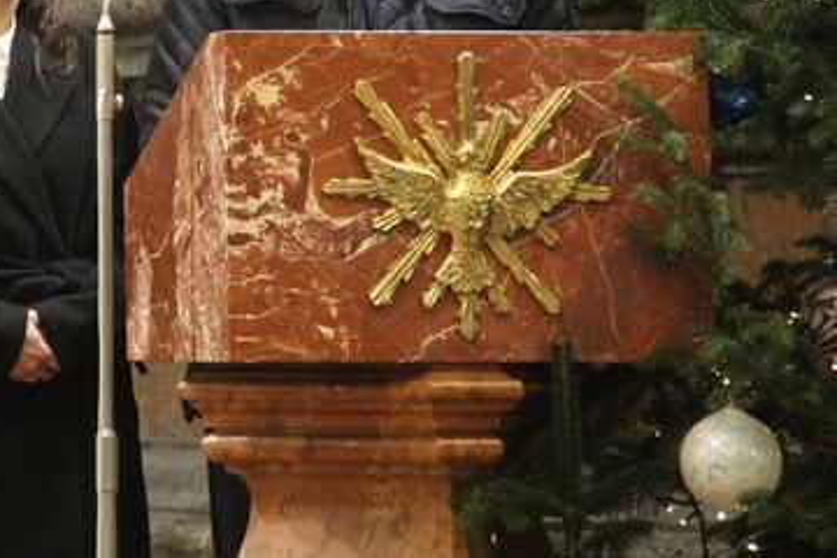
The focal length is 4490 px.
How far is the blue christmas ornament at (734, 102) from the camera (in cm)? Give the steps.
Edges: (737, 71), (737, 125)
Physical size ≈ 6.8 cm
Size in the image = 125 − 71 = 54 px
Depth = focal length × physical size ÷ size in the image = 4490 × 6.8 ÷ 54 = 565.4 cm
